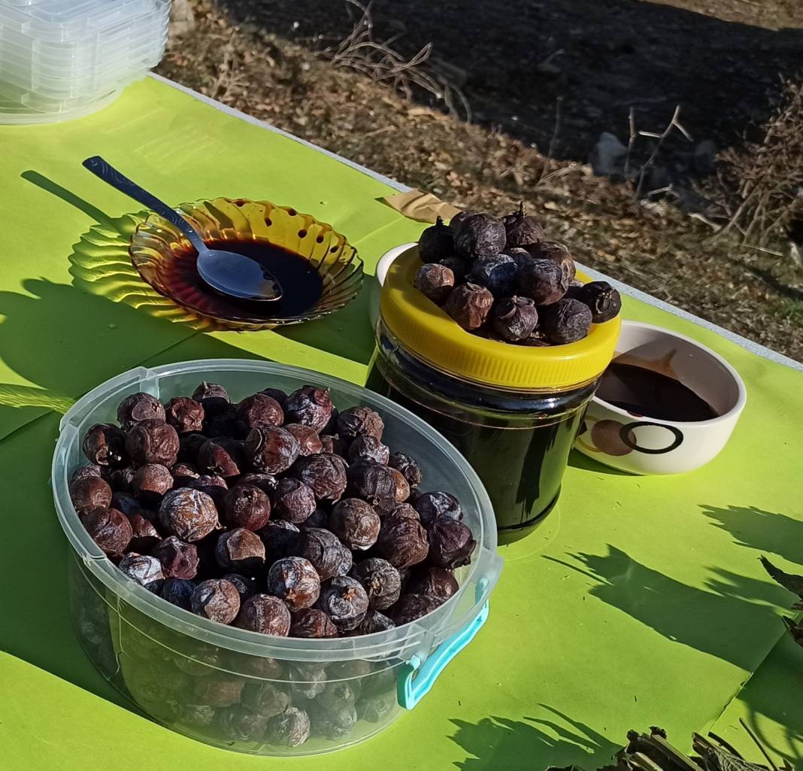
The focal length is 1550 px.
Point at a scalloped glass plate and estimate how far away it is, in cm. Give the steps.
Position in the image: (240, 227)
Endpoints: (128, 250), (362, 268)
Size in the image = √((362 - 128)² + (268 - 250)²) = 235 px
True size ≈ 12.3 cm
Distance = focal length × true size / size in the image = 1550 × 12.3 / 235 = 81.1 cm
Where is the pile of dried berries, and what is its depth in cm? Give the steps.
Position in the image: (271, 512)
Endpoints: (82, 468), (468, 560)
Size in the image = √((468 - 82)² + (560 - 468)²) = 397 px
True size ≈ 14.9 cm
Distance = focal length × true size / size in the image = 1550 × 14.9 / 397 = 58.2 cm
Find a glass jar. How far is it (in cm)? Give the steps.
Position in the image: (489, 394)
Endpoints: (380, 298), (566, 464)
Size in the image = √((566 - 380)² + (464 - 298)²) = 249 px
True size ≈ 10.3 cm
Distance = focal length × true size / size in the image = 1550 × 10.3 / 249 = 64.1 cm
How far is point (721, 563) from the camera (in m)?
0.705
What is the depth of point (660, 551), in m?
0.704
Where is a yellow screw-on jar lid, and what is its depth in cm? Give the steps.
Position in the image: (481, 350)
Endpoints: (380, 307), (599, 374)
Size in the image = √((599 - 380)² + (374 - 307)²) = 229 px
True size ≈ 9.3 cm
Distance = focal length × true size / size in the image = 1550 × 9.3 / 229 = 62.9 cm
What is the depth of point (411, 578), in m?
0.591
